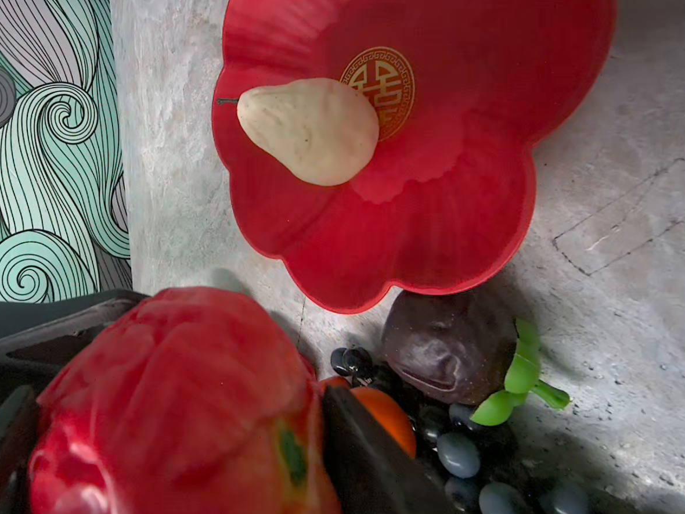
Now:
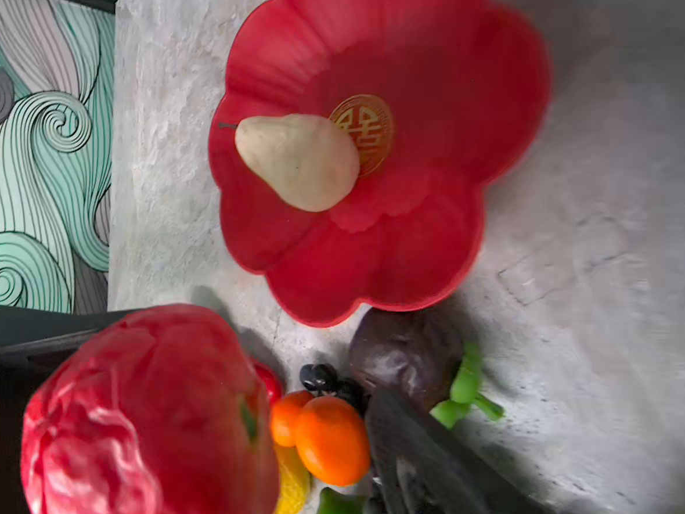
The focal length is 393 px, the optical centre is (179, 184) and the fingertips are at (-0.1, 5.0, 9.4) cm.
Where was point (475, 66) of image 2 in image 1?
out of view
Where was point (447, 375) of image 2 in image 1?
[497, 363]
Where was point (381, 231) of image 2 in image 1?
[409, 200]
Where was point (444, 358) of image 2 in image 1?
[493, 344]
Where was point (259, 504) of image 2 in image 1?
out of view
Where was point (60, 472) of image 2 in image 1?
out of view
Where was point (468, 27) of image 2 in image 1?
out of view
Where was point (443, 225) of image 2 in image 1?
[482, 188]
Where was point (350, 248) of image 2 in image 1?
[375, 223]
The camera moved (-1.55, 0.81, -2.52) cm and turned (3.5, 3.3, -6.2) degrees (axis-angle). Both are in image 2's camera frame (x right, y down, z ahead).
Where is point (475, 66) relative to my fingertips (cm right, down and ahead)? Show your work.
In image 1: out of view, so can't triangulate
Depth ≈ 21.8 cm
Right of the camera ≈ 16.4 cm
Down from the camera ≈ -6.2 cm
From the fingertips = (right, down, depth) − fingertips = (16.4, -6.2, 21.8) − (-0.1, 5.0, 9.4) = (16.5, -11.2, 12.4) cm
Would the fingertips close on that exact spot? no
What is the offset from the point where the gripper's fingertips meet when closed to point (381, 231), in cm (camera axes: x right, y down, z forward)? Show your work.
In image 1: (409, 200)
Lens distortion: small, but non-square pixels can throw off triangulation
Depth ≈ 27.3 cm
Right of the camera ≈ 14.0 cm
Down from the camera ≈ 3.0 cm
From the fingertips = (right, down, depth) − fingertips = (14.0, 3.0, 27.3) − (-0.1, 5.0, 9.4) = (14.1, -2.0, 17.9) cm
Would the fingertips close on that exact spot? no
